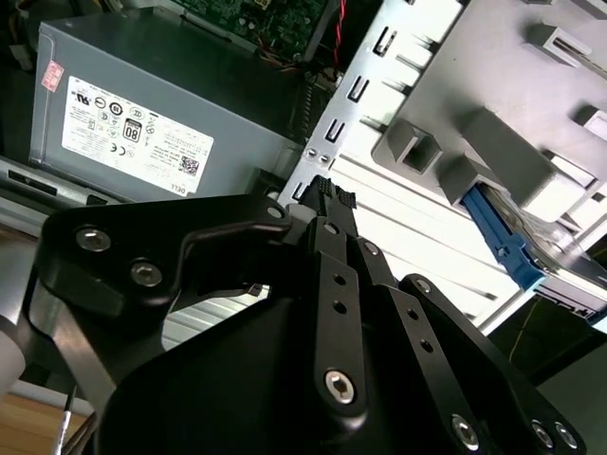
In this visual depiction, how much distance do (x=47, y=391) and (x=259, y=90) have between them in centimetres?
68.1

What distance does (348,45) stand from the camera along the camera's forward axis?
6.75 inches

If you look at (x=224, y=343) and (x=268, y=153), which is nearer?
(x=224, y=343)

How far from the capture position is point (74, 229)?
0.238 ft

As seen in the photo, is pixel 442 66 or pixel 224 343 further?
pixel 442 66

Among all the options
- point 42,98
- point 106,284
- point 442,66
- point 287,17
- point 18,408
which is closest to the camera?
point 106,284

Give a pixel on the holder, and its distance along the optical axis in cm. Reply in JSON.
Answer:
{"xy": [493, 76], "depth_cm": 31.7}

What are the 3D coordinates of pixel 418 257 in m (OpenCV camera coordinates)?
(0.135, 0.037, 0.435)

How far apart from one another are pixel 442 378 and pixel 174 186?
0.184 m

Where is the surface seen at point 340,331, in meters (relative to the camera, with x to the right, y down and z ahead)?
(0.008, 0.021, 0.076)

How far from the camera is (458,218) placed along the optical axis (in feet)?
1.326

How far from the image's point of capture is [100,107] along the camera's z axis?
195 millimetres

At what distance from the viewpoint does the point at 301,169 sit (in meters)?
0.192

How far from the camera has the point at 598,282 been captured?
0.865 feet

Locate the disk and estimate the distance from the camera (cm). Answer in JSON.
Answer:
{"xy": [507, 242], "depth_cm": 26.9}

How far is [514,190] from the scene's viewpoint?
24.2 centimetres

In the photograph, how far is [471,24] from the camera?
0.297 metres

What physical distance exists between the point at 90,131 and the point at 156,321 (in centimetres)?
17.3

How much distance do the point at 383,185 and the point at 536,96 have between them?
15.3cm
